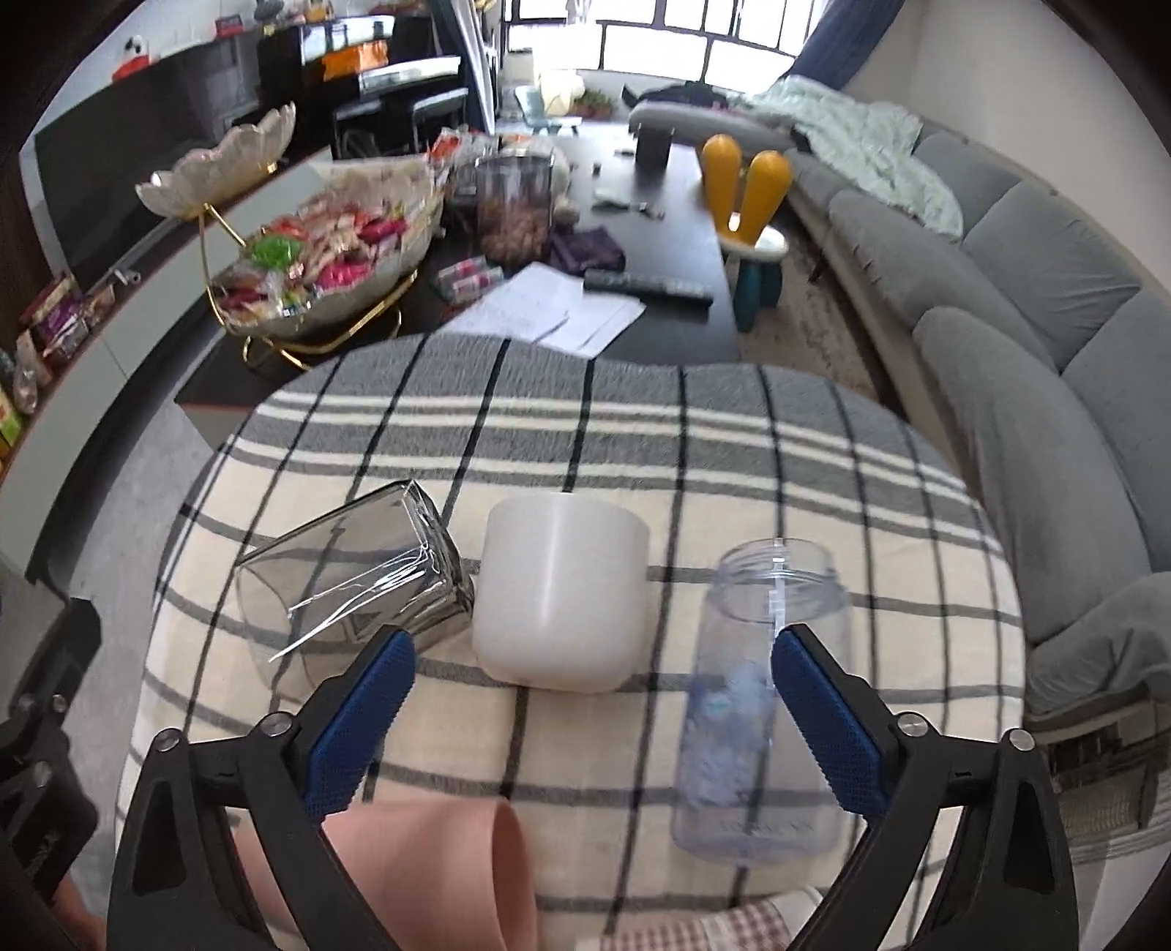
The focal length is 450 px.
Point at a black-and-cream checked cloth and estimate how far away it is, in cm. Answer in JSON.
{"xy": [721, 457], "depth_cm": 25.2}
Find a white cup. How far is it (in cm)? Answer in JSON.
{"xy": [558, 615], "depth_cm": 14.9}
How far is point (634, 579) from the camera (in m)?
0.16
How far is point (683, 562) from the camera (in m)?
0.22
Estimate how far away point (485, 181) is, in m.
0.44
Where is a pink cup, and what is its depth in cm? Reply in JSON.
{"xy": [440, 870], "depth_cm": 9.0}
